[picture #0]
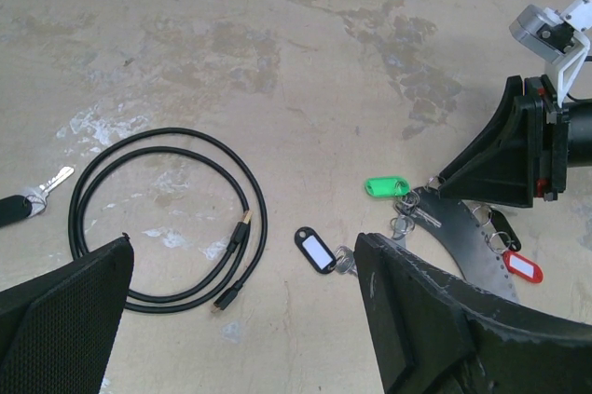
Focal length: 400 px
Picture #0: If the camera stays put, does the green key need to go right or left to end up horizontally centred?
left
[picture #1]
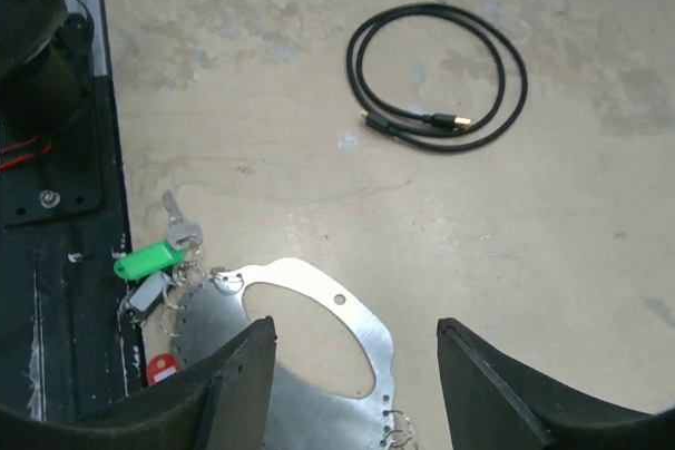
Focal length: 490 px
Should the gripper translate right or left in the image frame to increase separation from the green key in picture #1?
right
